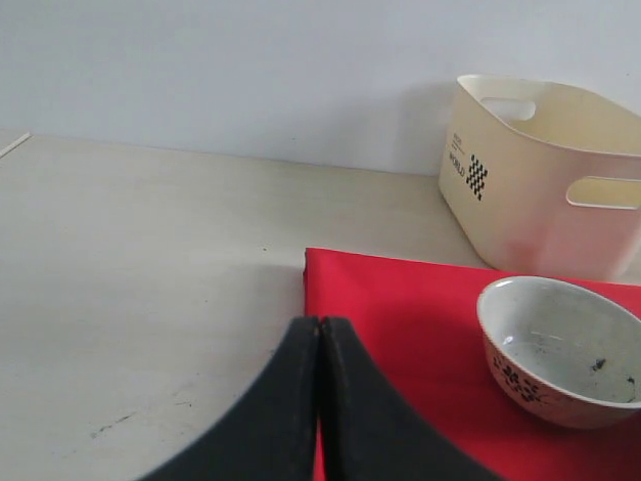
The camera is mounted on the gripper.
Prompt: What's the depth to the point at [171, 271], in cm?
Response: 45.4 centimetres

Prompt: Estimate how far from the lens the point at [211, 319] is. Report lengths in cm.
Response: 40.9 centimetres

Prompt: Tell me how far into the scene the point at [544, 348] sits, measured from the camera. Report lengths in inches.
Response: 15.2 inches

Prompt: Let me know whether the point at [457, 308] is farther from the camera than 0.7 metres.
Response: no

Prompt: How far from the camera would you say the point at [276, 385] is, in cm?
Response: 8.5 centimetres

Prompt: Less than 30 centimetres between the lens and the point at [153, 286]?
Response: no

